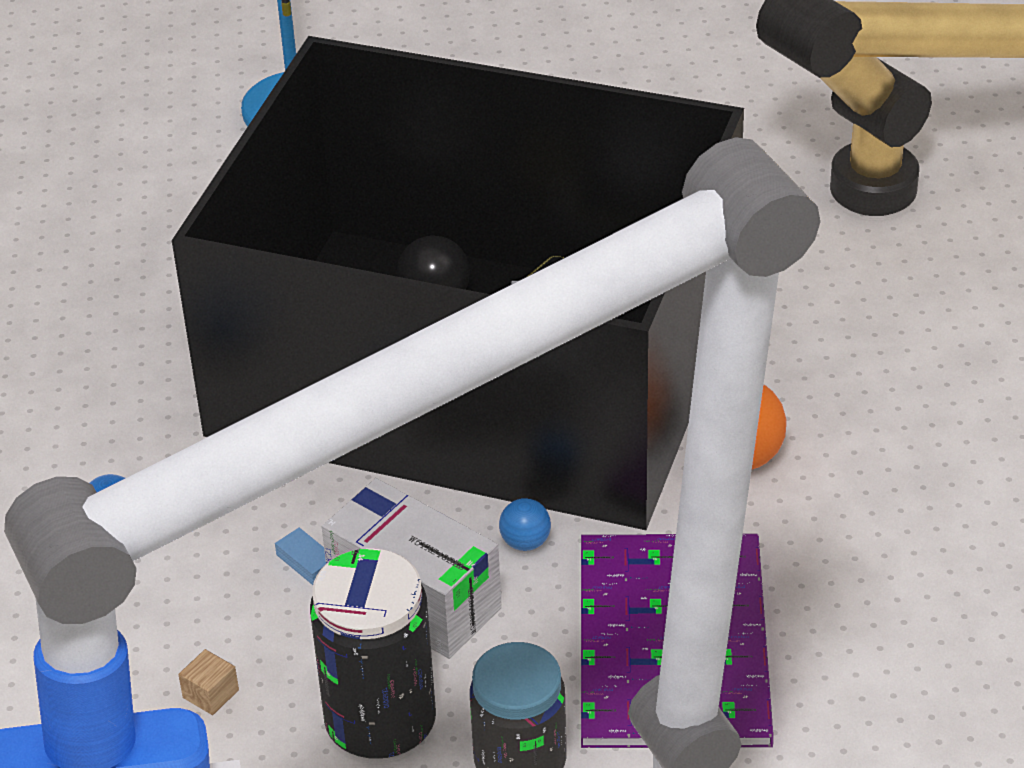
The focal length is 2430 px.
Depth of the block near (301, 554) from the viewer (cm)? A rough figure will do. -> About 199 centimetres.
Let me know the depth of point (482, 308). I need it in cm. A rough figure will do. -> About 131 centimetres.
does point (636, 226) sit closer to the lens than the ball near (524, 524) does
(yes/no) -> Yes.
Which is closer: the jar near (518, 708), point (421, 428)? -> The jar near (518, 708).
